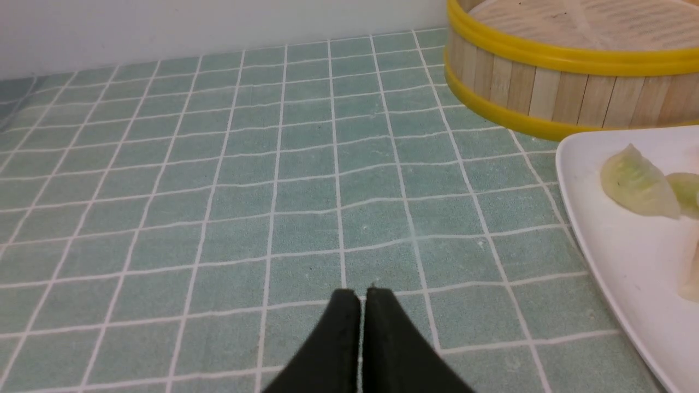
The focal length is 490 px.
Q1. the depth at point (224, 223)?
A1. 34.7 cm.

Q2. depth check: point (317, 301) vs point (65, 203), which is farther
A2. Point (65, 203).

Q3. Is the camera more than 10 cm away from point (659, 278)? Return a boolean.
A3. True

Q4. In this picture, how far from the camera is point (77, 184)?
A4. 39.7 cm.

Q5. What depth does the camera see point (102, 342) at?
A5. 28.2 cm.

